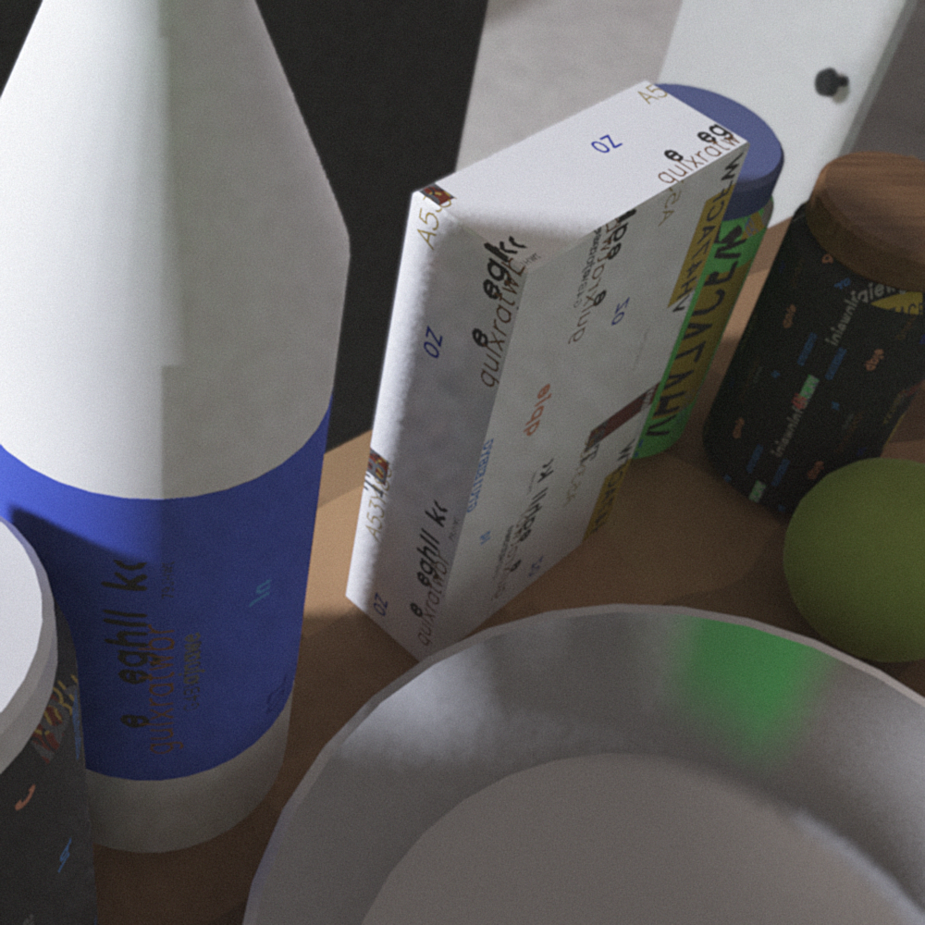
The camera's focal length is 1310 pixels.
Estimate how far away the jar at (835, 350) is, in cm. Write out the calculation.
True size ≈ 13.3 cm
Endpoints: (768, 507), (917, 159)
Apparent size = √((917 − 768)² + (507 − 159)²) = 379 px
Depth = focal length × true size ÷ apparent size = 1310 × 13.3 ÷ 379 = 46.0 cm
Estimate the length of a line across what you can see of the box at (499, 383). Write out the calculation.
True size ≈ 18.1 cm
Endpoints: (401, 644), (608, 98)
Apparent size = √((608 − 401)² + (644 − 98)²) = 584 px
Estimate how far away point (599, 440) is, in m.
0.414
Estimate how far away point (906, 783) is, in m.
0.390
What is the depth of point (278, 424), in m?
0.257
